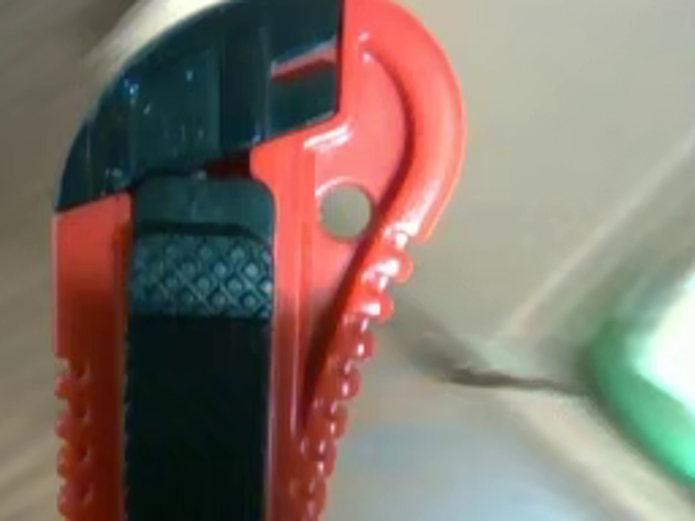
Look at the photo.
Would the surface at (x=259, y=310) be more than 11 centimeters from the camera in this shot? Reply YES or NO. NO.
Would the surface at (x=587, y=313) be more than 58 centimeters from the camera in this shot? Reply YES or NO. NO.
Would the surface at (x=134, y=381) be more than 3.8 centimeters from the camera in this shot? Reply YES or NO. YES.
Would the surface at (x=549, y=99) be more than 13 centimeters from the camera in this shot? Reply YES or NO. YES.
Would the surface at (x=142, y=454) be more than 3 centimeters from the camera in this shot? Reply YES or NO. YES.
